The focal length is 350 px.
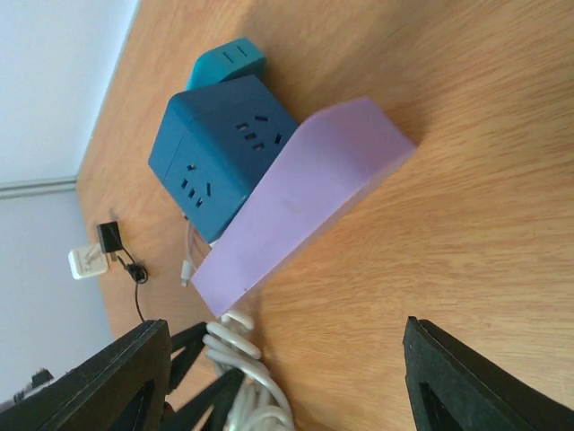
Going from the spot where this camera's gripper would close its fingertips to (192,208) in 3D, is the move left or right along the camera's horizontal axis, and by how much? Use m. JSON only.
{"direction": "left", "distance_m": 0.048}

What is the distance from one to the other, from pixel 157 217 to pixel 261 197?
0.310 meters

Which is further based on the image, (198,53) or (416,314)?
(198,53)

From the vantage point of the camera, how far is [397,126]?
15.6 centimetres

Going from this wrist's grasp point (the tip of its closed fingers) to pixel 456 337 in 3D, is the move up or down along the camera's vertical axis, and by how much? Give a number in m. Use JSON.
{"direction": "down", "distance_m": 0.020}

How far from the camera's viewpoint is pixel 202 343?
0.958ft

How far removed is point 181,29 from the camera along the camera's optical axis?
293 mm

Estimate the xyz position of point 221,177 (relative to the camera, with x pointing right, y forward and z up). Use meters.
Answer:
(-0.028, 0.157, 0.016)

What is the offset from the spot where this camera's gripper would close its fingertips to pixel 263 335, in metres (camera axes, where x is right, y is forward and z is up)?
(-0.017, 0.181, -0.062)

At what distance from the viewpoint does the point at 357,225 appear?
0.183 meters

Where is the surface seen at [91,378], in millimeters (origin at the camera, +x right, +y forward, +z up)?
(-34, 62, -29)

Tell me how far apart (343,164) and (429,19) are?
0.245 ft

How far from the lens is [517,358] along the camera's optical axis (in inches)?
5.25

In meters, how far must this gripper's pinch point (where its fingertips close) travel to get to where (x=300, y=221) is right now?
0.048

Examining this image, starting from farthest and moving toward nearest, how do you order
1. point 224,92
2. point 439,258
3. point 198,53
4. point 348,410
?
1. point 198,53
2. point 348,410
3. point 224,92
4. point 439,258

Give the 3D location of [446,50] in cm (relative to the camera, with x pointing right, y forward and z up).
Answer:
(6.2, 13.4, 6.2)

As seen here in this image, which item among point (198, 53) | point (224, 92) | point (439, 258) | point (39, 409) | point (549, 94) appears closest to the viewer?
point (39, 409)

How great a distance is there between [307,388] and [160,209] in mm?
257

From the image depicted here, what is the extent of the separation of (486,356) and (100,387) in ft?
0.471

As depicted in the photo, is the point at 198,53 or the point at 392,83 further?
the point at 198,53

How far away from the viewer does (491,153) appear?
0.128 meters

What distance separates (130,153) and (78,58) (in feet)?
0.454

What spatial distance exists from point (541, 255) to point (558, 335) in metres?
0.028

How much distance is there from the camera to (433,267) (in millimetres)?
154

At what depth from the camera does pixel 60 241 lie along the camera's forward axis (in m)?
0.834

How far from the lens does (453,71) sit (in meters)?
0.133

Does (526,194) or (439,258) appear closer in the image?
(526,194)
